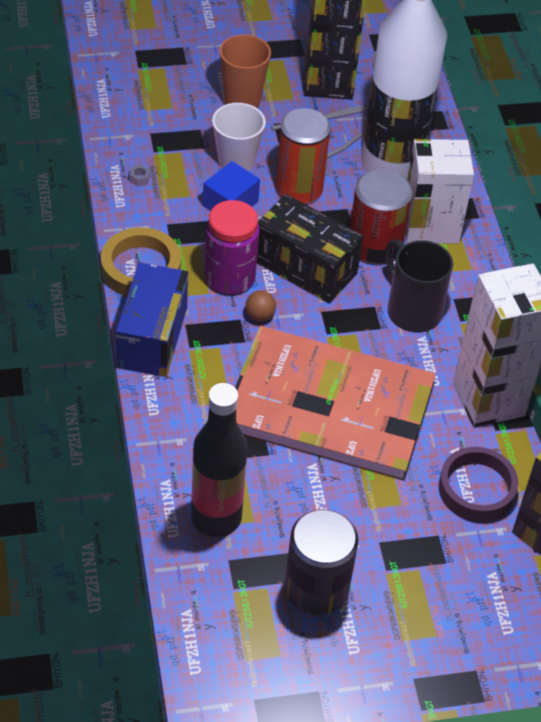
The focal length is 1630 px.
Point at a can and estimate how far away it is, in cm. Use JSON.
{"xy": [380, 212], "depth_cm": 208.1}
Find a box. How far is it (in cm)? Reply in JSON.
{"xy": [308, 248], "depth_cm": 207.0}
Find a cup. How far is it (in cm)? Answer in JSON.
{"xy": [244, 68], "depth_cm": 224.6}
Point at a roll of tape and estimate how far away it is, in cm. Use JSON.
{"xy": [489, 461], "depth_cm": 195.7}
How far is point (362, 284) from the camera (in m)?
2.138
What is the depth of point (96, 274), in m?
3.262
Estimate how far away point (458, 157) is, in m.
2.110
